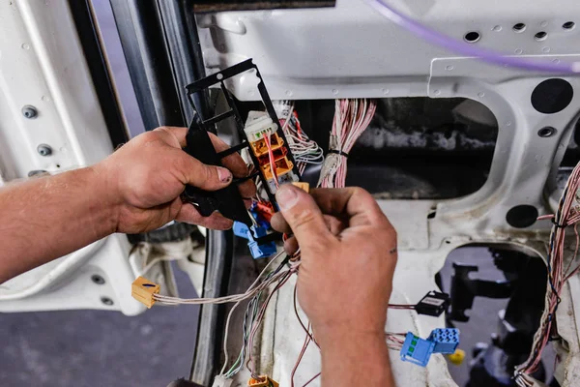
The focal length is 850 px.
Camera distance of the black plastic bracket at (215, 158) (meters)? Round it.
0.83 m
